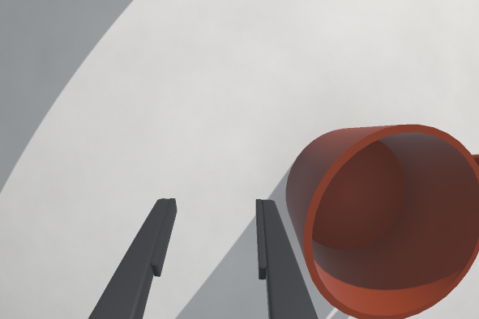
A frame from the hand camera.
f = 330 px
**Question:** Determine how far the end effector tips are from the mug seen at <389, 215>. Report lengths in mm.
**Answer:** That's about 131 millimetres.

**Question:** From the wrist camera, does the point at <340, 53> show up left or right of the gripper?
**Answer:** From what I can see, right.

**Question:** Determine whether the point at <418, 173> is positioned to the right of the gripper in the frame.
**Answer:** Yes.

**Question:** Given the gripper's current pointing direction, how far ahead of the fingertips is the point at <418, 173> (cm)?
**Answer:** 5.0 centimetres or so.

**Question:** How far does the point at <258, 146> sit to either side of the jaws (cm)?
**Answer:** Roughly 1.8 centimetres right for the point at <258, 146>.

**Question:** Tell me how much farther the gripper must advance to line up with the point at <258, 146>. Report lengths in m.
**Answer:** 0.086 metres.

